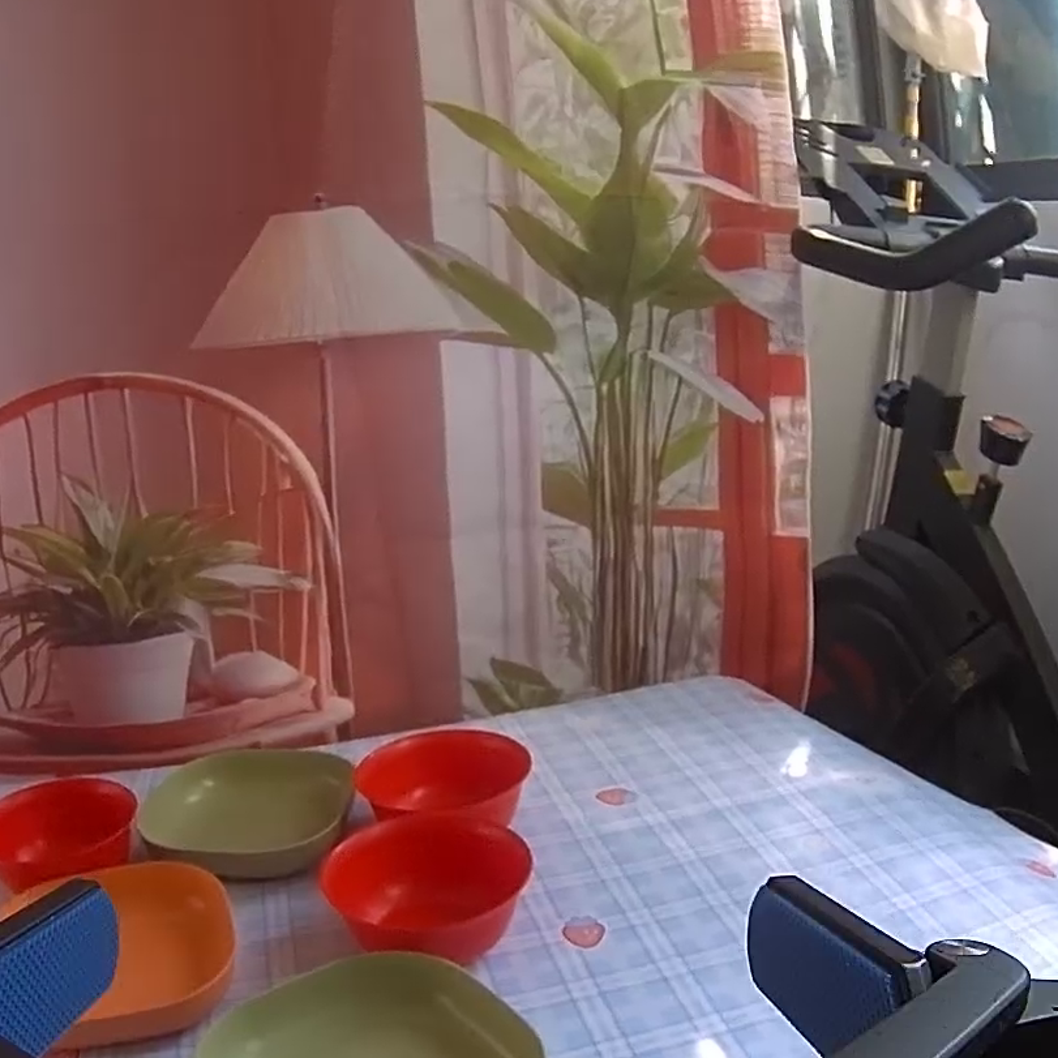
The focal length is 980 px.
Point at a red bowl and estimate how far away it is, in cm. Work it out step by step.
Position in the image: (437, 885)
Opposite edges: (321, 868), (518, 896)
Apparent size = sqrt((518 - 321)**2 + (896 - 868)**2) = 199 px
Physical size ~ 11.1 cm
Depth = focal length * physical size / apparent size = 980 * 11.1 / 199 = 54.7 cm
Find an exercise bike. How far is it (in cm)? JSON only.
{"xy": [930, 655], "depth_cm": 94.2}
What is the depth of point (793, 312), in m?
0.909
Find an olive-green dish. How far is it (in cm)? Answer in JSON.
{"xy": [380, 1049], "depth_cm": 44.7}
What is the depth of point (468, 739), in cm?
67.8
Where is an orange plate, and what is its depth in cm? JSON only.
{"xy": [176, 932], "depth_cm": 54.7}
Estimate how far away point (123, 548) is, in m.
0.866
